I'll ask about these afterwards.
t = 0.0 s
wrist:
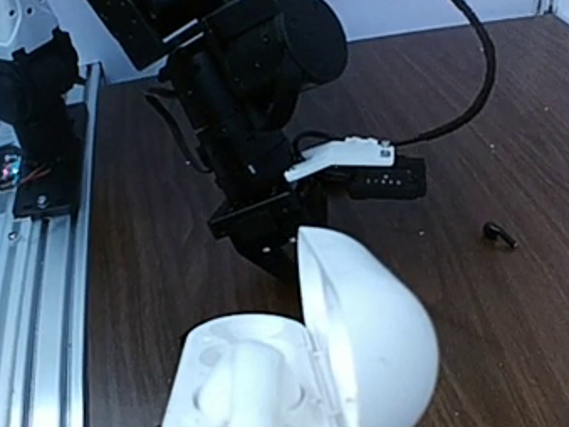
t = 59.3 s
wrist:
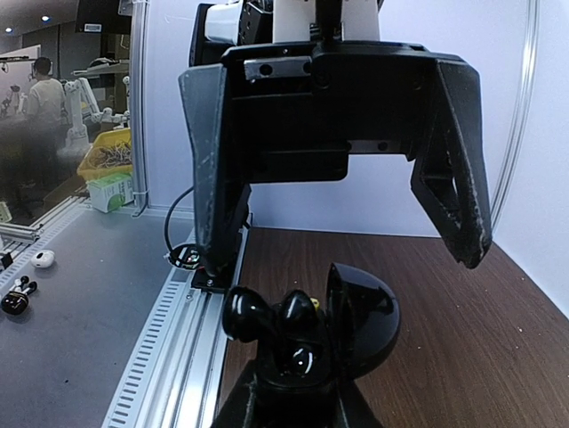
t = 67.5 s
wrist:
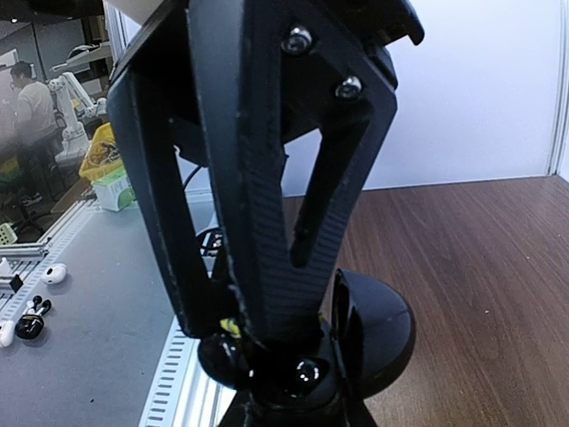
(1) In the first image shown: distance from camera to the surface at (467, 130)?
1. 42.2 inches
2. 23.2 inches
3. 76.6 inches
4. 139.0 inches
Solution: 2
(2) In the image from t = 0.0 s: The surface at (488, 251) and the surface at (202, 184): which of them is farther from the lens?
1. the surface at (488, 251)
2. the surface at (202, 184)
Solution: 2
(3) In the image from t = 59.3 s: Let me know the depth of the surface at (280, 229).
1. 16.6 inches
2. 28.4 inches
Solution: 2
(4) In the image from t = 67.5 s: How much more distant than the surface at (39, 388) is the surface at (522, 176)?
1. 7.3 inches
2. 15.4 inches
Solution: 2
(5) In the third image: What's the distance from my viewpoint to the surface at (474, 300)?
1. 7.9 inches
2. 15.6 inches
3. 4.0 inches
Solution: 2
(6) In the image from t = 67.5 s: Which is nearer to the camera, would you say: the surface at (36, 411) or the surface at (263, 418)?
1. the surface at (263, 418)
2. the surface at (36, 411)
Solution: 1
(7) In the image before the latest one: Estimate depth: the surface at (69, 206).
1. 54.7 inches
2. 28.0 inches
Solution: 2
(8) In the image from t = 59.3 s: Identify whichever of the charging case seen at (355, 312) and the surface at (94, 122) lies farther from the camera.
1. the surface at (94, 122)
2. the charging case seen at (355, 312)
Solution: 1
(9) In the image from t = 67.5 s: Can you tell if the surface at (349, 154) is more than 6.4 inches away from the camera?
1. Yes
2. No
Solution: 2
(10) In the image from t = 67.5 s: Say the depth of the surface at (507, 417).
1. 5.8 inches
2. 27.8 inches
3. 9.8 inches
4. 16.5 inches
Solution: 3
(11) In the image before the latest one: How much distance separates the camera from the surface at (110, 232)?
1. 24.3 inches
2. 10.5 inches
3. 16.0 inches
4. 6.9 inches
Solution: 1
